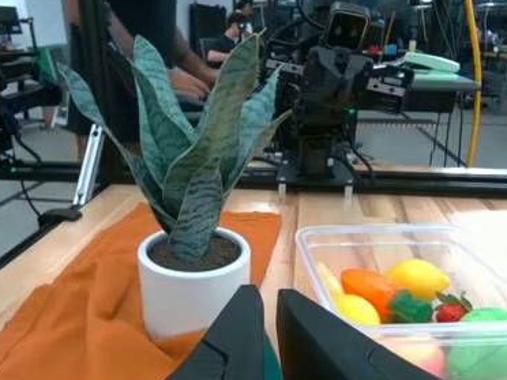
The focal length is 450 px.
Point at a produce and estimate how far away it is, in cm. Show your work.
Location: (413, 273)
Opposite edges: (400, 263), (437, 290)
Size in the image = √((437 - 400)² + (290 - 263)²) = 46 px
True size ≈ 3.9 cm
Distance from the camera = focal length × true size / size in the image = 450 × 3.9 / 46 = 38.2 cm
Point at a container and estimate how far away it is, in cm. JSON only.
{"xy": [476, 354], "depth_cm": 28.6}
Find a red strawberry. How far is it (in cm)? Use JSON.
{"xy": [453, 309], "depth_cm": 35.3}
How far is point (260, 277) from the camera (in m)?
0.479
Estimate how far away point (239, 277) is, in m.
0.354
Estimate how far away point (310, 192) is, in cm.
73.3
